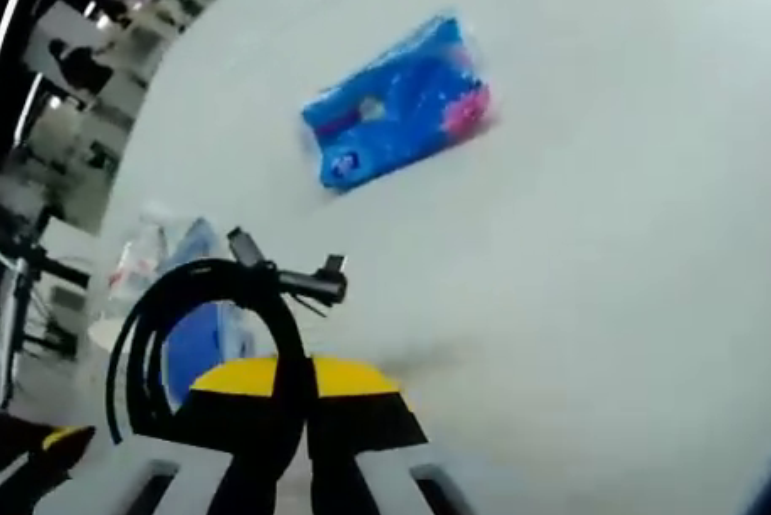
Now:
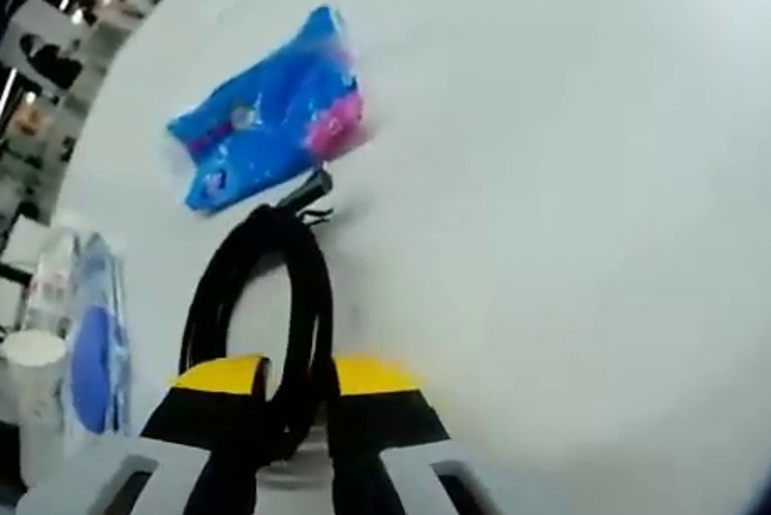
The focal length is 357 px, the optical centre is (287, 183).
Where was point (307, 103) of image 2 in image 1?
[438, 96]
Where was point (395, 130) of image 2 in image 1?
[511, 118]
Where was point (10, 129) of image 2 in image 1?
[34, 133]
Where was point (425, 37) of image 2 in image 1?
[522, 49]
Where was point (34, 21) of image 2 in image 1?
[60, 26]
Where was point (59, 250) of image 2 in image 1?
[144, 238]
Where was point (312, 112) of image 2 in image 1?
[445, 103]
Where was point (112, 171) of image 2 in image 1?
[189, 164]
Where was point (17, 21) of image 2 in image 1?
[43, 25]
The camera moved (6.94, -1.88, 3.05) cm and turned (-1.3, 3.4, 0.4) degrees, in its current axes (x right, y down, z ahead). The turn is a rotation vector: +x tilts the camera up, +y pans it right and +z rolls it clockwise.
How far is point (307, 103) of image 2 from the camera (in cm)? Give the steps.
Match in image 1: (438, 96)
Lens distortion: too large to triangulate
Depth by eye ≈ 17.5 cm
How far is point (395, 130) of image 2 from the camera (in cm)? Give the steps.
Match in image 1: (511, 118)
Lens distortion: too large to triangulate
Depth by eye ≈ 14.6 cm
